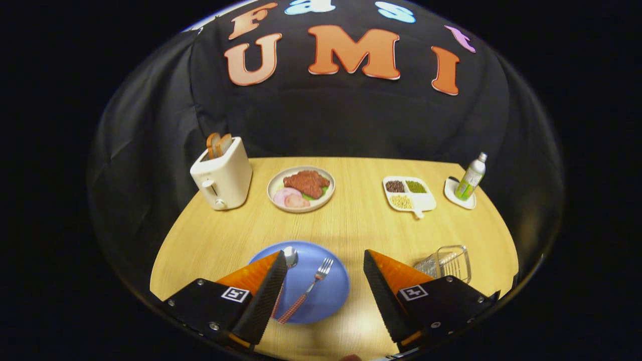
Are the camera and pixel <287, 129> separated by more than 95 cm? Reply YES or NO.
NO.

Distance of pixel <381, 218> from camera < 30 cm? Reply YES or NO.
NO.

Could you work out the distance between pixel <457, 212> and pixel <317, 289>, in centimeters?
45.7 cm.

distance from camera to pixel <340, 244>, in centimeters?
33.9 cm.

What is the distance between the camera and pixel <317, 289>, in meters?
0.247 m.

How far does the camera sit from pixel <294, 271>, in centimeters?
27.9 cm.

